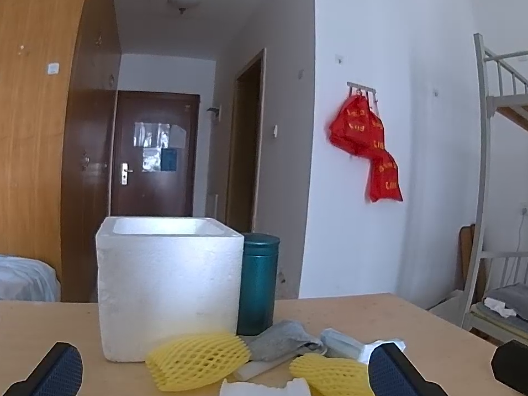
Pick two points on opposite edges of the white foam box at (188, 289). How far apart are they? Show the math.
Physical size ~ 17.2 cm
Endpoints: (98, 289), (239, 289)
Size in pixels = 239 - 98 = 141 px
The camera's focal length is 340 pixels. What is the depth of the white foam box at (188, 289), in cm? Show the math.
Depth = focal length * physical size / size in pixels = 340 * 17.2 / 141 = 41.5 cm
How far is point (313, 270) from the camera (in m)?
1.864
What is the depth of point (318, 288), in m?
1.896
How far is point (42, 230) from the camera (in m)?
1.578
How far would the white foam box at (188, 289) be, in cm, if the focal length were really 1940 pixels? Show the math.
Depth = focal length * physical size / size in pixels = 1940 * 17.2 / 141 = 236.7 cm
